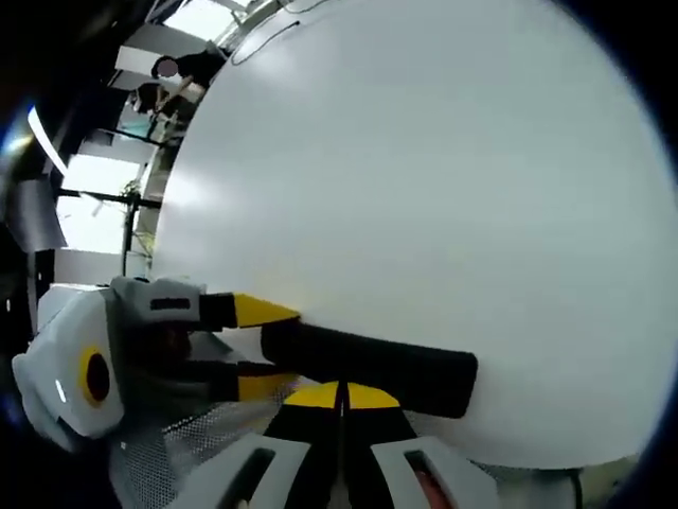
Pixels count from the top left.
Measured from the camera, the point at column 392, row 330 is 12.3 cm away.
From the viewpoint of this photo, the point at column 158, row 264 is 44.2 cm away.
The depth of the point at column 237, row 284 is 20.6 cm.
